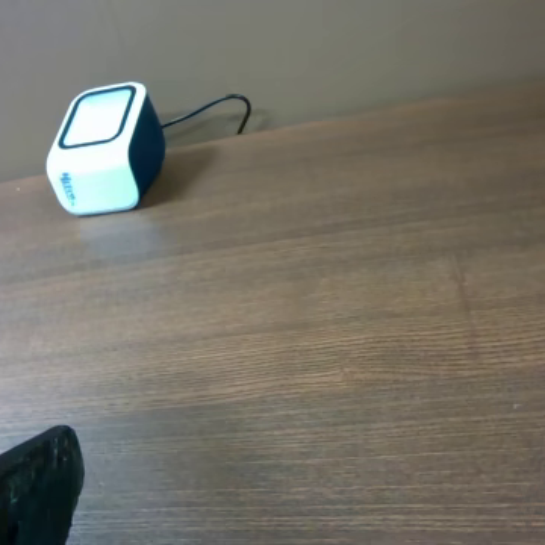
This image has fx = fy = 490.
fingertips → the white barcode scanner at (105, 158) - 17 inches.
